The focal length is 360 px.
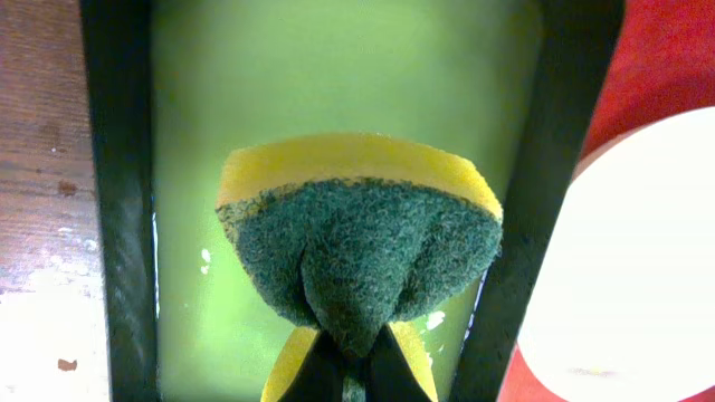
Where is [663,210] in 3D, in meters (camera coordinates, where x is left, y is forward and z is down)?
(-0.177, 0.208, 0.005)

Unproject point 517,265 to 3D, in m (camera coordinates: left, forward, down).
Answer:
(-0.079, 0.179, 0.031)

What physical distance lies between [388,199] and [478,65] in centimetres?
13.2

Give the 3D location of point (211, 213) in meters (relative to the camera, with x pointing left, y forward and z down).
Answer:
(0.071, 0.176, 0.006)

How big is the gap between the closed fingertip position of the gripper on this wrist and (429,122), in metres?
0.113

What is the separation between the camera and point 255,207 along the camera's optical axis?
0.218 ft

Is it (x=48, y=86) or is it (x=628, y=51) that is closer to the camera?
(x=48, y=86)

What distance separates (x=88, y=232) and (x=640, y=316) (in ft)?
1.067

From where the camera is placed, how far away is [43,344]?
192 millimetres

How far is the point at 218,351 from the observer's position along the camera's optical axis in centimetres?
19.9

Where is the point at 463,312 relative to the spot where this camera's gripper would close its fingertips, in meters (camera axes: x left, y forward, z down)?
(-0.061, 0.113, 0.030)

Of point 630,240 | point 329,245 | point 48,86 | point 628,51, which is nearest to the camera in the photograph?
point 329,245

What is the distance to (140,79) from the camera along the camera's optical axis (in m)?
0.147

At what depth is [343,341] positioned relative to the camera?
72mm

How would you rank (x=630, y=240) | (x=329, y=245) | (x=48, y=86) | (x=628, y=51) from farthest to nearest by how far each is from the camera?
(x=630, y=240), (x=628, y=51), (x=48, y=86), (x=329, y=245)

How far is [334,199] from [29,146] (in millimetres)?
175

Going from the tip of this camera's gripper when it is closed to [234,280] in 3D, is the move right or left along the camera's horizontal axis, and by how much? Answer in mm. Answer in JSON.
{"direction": "left", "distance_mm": 64}

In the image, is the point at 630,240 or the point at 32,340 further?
the point at 630,240

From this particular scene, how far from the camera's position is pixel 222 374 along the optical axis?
0.671ft

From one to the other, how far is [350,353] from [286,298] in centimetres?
1.8

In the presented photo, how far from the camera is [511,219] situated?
0.185m

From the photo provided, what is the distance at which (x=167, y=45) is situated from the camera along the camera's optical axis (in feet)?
0.498

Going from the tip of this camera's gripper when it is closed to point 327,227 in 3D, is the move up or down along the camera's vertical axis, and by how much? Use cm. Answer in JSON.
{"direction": "up", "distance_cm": 2.9}

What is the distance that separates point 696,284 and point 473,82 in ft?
0.665

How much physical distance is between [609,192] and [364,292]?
18.8 cm

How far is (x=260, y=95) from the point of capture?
0.533ft

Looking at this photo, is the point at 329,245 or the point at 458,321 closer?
the point at 329,245
